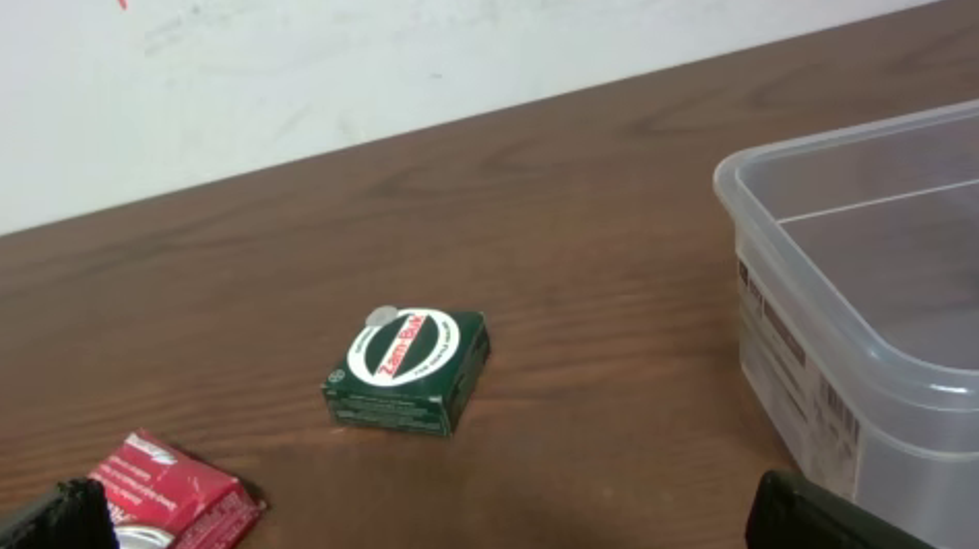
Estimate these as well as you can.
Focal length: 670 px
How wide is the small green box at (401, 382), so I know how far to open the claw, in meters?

0.07 m

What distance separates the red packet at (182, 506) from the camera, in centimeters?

27 cm

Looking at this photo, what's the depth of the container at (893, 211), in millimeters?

271 mm

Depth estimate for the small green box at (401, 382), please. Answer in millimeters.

310 mm

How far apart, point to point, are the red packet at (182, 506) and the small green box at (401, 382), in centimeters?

11 cm

